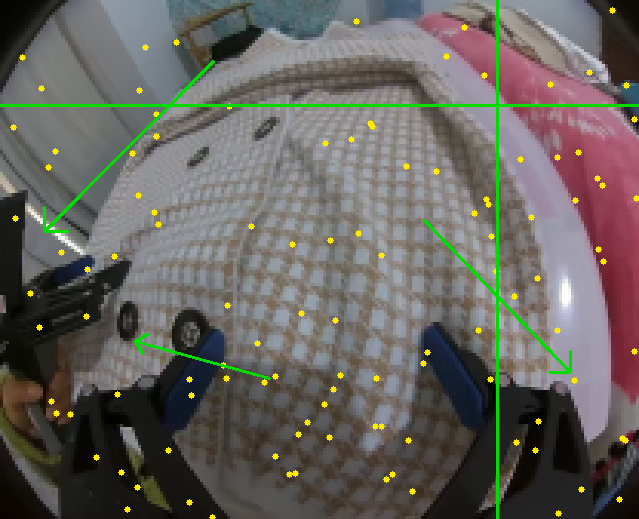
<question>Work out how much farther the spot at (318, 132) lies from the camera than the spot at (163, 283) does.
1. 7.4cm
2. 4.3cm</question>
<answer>2.</answer>
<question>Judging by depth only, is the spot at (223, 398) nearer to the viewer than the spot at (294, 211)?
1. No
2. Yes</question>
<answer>2.</answer>
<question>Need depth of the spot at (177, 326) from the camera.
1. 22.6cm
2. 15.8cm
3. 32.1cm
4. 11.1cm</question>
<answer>4.</answer>
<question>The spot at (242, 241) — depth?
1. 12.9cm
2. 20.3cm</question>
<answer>1.</answer>
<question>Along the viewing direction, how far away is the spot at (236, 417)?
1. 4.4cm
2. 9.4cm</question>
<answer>2.</answer>
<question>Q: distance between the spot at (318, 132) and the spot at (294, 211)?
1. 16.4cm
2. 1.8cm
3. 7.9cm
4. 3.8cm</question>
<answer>3.</answer>
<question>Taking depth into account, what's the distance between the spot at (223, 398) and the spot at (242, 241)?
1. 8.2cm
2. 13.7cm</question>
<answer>1.</answer>
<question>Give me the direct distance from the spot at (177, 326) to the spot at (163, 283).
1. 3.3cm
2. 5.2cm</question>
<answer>1.</answer>
